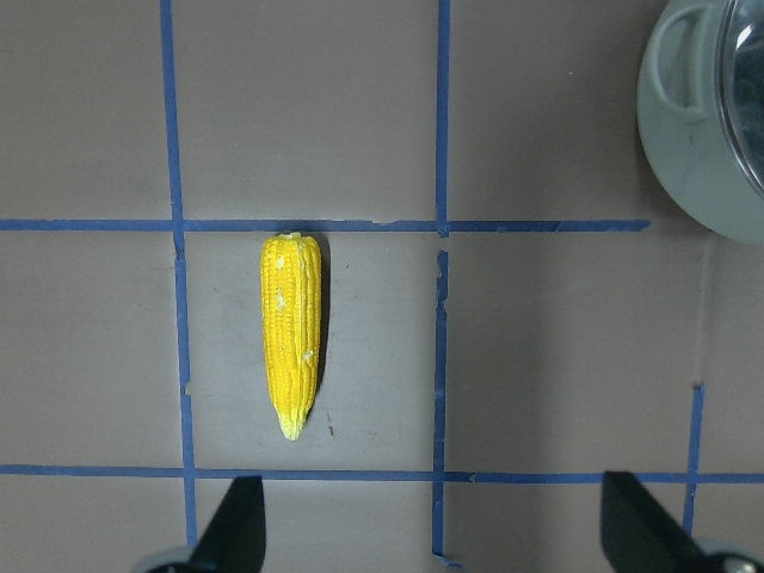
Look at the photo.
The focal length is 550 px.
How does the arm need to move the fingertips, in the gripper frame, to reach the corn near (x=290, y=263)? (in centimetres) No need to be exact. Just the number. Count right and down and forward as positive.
-9, -4, +30
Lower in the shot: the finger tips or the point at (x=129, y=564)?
the point at (x=129, y=564)
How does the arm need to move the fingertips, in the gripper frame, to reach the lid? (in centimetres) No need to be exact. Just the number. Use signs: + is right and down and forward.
+22, -14, +21
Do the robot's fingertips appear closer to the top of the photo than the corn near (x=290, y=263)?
no
